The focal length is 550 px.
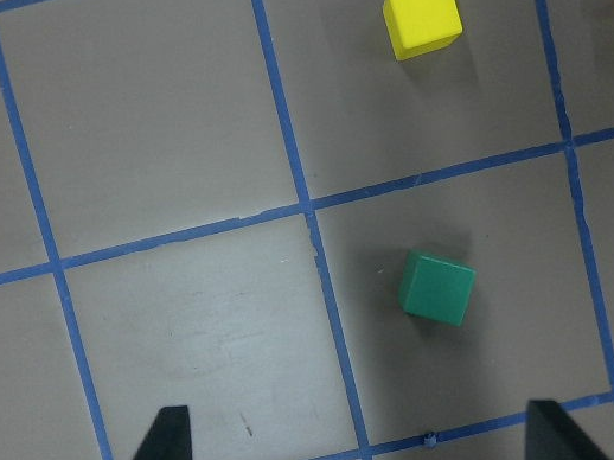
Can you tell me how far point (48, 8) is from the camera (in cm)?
49.1

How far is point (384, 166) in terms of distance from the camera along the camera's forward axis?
1.632 feet

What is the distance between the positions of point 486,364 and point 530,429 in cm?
39.4

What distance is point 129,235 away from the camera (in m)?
0.510

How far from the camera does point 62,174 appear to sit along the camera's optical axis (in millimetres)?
506

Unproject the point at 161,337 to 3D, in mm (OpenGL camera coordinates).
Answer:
(-136, -101, -520)

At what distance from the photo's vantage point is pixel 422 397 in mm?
519

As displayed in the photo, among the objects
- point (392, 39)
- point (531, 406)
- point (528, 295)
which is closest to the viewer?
point (531, 406)

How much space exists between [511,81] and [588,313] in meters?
0.226

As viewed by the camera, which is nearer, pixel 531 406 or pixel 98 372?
pixel 531 406

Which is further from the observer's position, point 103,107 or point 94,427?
point 94,427

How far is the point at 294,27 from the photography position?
48.7 cm

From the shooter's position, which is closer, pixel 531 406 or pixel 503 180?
pixel 531 406

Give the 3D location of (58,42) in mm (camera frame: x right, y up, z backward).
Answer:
(-225, 170, -493)

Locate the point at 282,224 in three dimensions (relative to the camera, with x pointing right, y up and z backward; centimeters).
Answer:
(-2.2, 0.5, -50.6)

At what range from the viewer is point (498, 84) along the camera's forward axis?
48.7 centimetres

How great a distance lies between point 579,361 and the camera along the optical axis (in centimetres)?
51.2

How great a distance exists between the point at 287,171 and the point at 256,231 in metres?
0.063

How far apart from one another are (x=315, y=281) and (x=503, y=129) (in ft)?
0.720

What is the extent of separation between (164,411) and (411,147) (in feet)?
1.296

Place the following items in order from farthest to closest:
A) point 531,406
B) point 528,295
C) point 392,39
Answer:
point 528,295
point 392,39
point 531,406

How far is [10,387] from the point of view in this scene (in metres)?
0.529

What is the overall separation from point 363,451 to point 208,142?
1.064 feet
